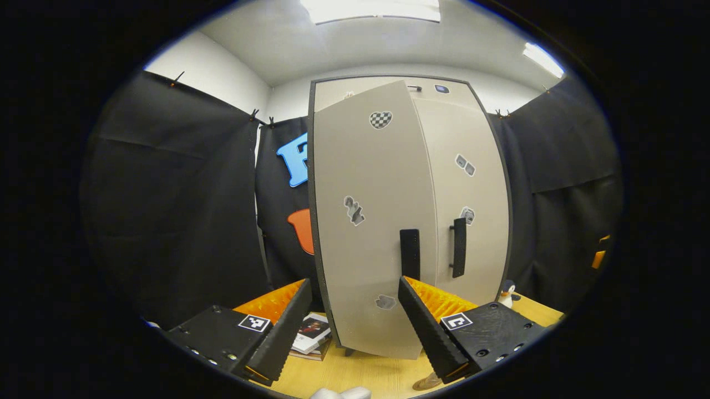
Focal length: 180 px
Operator: Which is more close to camera, the point at (430, 88) or the point at (388, 114)?
Robot: point at (388, 114)
Operator: Determine whether the point at (308, 256) is positioned at a distance of less than 10 inches from the camera. Answer yes or no.
Robot: No.
Operator: Order the point at (242, 303) and the point at (339, 296) by distance to the camera: which is closest?
Robot: point at (339, 296)
Operator: Give me the depth of the point at (268, 244). Give it in inches. Just the number.
Robot: 37.1
